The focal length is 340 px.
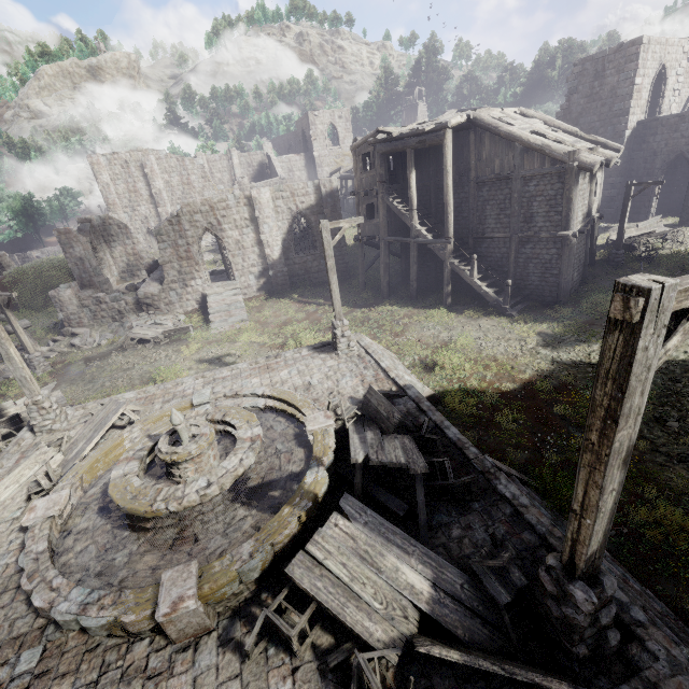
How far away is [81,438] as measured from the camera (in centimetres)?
948

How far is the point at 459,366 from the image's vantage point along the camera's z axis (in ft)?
45.8

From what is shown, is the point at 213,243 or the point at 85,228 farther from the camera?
the point at 213,243

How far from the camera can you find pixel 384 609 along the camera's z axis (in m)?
4.77

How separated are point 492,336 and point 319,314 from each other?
11402mm

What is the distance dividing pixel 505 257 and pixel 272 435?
16.4 meters

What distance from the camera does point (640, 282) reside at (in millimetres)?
2629

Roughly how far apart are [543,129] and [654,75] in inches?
525

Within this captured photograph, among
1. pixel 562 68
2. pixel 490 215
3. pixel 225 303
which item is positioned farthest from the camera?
pixel 562 68

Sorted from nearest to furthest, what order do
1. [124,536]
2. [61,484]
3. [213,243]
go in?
[124,536] < [61,484] < [213,243]

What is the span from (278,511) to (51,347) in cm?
2492

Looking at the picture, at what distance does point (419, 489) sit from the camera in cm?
637

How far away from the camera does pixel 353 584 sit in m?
4.95

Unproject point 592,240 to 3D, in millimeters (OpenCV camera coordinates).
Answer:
(14226, -5956, 19750)

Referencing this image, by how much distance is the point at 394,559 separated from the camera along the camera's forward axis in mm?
5203

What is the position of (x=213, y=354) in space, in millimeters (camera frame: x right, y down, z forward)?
(-7078, 553, 18641)

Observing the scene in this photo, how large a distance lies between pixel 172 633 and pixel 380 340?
541 inches

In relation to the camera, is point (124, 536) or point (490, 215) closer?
point (124, 536)

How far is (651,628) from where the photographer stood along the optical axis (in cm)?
446

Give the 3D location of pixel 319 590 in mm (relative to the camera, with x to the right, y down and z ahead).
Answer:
(-359, 3495, 4895)

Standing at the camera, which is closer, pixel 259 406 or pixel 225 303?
pixel 259 406

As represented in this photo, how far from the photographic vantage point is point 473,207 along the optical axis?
62.8ft

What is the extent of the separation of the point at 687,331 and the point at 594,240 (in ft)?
69.4
